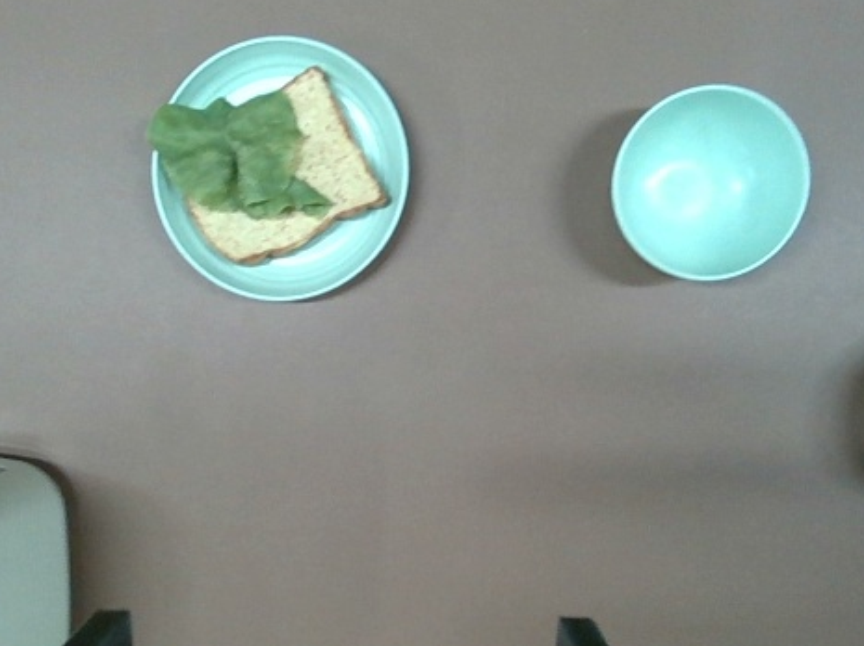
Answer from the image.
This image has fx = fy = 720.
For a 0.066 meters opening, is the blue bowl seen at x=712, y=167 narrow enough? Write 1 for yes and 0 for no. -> 0
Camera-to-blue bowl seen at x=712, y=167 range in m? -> 0.541 meters
